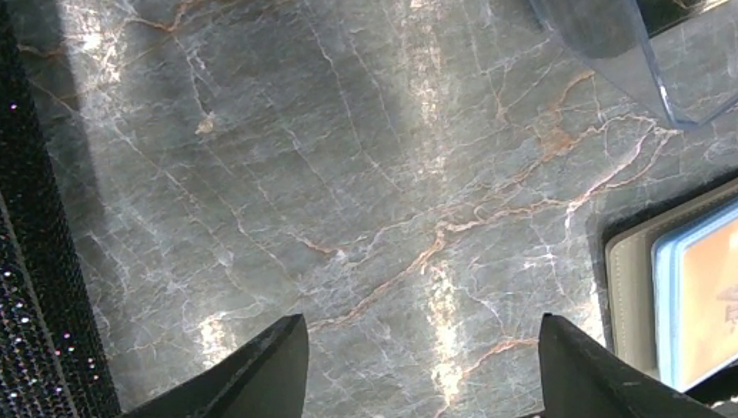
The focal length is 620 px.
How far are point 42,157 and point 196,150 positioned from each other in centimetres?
4.0

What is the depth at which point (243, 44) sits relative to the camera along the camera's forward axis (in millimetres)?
162

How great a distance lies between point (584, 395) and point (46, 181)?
12.1 cm

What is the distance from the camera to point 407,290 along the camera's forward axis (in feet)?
0.704

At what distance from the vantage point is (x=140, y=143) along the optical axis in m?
0.169

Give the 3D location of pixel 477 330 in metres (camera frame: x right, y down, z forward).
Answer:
(0.042, 0.047, 0.232)

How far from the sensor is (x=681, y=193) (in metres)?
0.220

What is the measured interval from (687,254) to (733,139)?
0.045 metres

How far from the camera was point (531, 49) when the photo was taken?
0.179m

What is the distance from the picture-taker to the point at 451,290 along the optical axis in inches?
8.63

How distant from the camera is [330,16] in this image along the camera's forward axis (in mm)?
163

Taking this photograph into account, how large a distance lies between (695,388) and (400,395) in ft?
0.551

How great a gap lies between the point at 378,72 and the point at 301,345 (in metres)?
0.078

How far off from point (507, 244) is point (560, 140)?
0.041m

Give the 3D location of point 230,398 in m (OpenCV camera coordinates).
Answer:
(-0.021, 0.029, 0.094)

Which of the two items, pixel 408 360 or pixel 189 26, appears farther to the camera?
pixel 408 360

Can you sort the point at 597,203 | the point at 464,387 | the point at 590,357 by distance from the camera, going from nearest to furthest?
the point at 590,357 < the point at 597,203 < the point at 464,387

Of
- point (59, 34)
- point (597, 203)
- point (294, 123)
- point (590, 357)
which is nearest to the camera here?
point (590, 357)

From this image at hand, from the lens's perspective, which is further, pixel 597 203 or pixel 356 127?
pixel 597 203

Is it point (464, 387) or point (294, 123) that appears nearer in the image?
point (294, 123)

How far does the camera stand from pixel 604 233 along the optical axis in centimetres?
22.2

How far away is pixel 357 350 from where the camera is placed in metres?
0.224

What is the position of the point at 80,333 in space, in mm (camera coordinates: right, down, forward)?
(-72, 31, 160)
